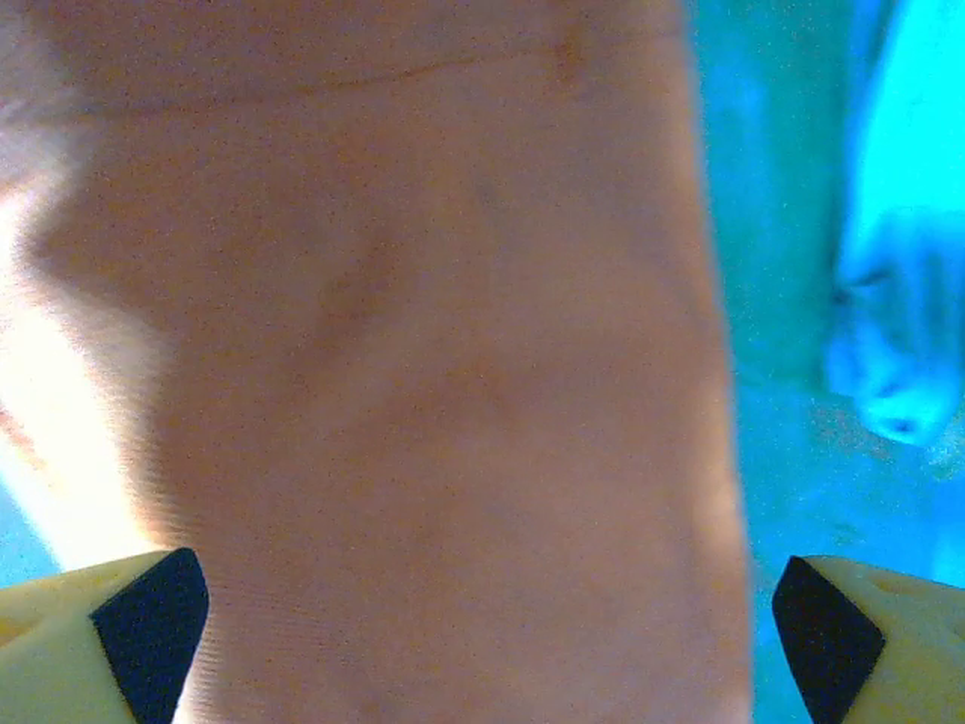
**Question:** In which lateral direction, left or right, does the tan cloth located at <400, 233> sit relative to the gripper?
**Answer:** left

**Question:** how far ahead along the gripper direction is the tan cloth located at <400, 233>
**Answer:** 3.6 inches

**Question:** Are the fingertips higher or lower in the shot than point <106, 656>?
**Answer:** higher

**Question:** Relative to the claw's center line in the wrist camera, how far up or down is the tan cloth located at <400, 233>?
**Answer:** up: 0.9 inches

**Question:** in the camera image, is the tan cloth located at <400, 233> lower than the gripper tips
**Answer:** no

